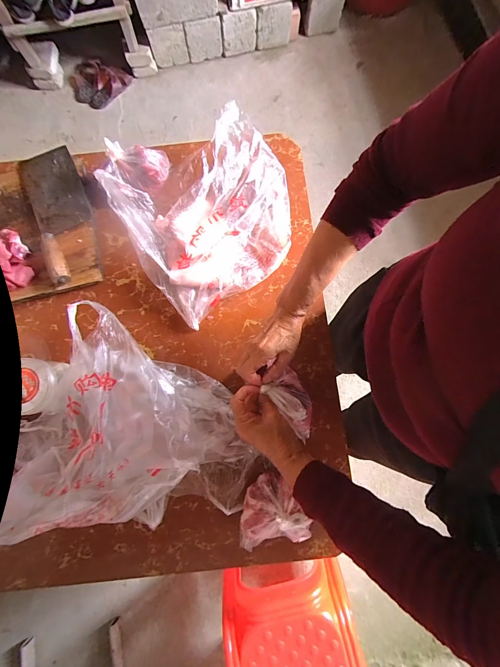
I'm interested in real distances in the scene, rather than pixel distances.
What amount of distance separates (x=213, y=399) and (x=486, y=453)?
1.243 feet

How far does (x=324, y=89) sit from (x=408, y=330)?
156.5 centimetres

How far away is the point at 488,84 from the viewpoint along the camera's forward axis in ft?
0.647

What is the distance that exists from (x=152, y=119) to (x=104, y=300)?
1.172 meters

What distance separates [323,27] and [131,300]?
1.716 meters

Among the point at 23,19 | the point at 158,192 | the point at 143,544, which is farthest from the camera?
the point at 23,19

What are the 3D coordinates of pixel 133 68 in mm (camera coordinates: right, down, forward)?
(-528, -1205, 1345)

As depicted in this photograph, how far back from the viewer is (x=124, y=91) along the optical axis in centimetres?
135.8

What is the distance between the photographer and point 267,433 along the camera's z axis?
0.389 m

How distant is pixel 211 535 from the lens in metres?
0.485

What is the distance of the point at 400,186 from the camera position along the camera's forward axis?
0.313 m

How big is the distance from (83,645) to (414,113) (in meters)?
1.665

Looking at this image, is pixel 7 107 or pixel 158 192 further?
pixel 7 107

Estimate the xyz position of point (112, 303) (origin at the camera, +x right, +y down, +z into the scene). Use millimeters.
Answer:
(-261, -57, 564)

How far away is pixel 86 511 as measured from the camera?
362mm

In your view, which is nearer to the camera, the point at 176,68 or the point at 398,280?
the point at 398,280

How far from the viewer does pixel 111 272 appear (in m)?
0.575

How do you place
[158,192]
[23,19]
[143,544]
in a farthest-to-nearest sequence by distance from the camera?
[23,19]
[158,192]
[143,544]

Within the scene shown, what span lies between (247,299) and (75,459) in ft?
1.190

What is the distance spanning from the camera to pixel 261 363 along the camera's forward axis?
40.9cm

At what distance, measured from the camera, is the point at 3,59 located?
53.75 inches

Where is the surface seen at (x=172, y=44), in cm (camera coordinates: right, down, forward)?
(-34.0, -126.3, 129.4)

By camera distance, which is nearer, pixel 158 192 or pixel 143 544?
pixel 143 544
